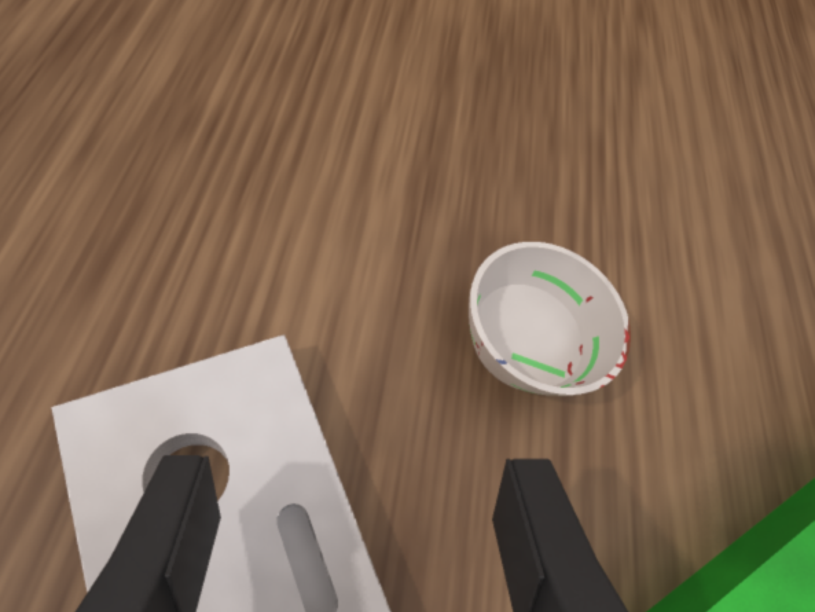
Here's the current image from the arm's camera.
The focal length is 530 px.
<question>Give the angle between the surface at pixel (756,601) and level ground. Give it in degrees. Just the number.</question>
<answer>0</answer>
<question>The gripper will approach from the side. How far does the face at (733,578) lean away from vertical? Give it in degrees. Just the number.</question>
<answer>1</answer>
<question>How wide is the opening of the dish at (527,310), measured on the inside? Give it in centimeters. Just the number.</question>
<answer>5.4</answer>
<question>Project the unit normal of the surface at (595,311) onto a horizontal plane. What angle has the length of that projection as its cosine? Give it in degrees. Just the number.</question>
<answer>20</answer>
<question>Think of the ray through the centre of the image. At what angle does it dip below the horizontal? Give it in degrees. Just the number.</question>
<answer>60</answer>
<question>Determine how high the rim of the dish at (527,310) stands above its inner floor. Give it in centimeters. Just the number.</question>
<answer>1.8</answer>
